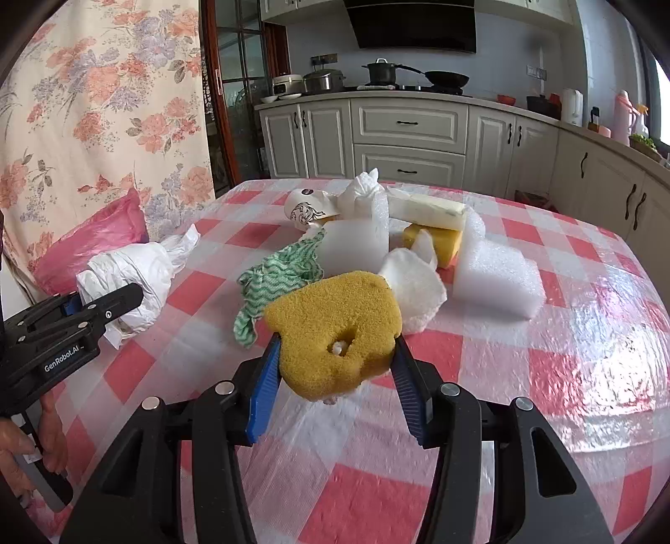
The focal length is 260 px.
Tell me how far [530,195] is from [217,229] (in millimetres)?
1608

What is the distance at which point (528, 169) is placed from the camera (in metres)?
1.138

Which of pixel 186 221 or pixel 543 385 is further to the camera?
pixel 186 221

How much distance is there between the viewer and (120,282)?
0.144 metres

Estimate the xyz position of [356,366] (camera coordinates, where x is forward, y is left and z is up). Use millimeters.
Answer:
(104, -9, -38)

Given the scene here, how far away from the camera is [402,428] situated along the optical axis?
131mm

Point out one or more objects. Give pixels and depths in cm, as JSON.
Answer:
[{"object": "green patterned cloth", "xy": [281, 276], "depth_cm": 20.1}, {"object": "yellow sponge", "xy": [331, 318], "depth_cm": 12.0}, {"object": "printed paper cup", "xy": [304, 211], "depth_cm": 26.3}]

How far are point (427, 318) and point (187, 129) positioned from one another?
783 mm

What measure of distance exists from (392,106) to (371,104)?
0.445ft

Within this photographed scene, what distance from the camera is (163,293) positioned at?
0.179 m

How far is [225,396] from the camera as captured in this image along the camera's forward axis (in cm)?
7.0

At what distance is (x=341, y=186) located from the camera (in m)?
0.420

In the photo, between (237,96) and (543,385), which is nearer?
(543,385)

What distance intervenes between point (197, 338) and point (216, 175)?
2.246m

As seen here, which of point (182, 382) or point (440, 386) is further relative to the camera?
point (182, 382)

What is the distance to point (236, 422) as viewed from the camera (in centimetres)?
6.3

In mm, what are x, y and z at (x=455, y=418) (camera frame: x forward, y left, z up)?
(60, -34, -40)

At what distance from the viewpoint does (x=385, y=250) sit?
21.3 cm
